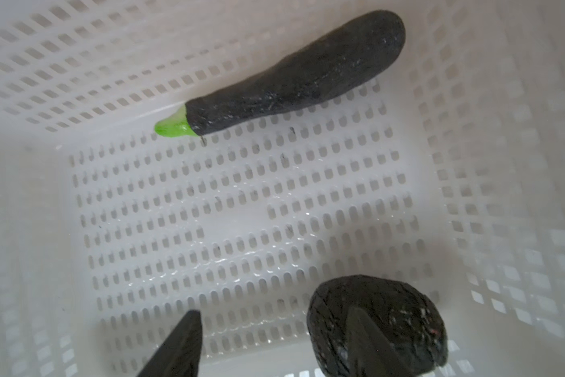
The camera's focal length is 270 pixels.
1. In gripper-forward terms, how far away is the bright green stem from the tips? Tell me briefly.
Roughly 11.3 cm ahead of the tips.
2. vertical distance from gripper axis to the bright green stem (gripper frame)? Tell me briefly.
Estimate: 3.1 cm up.
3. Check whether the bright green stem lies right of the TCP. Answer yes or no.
No
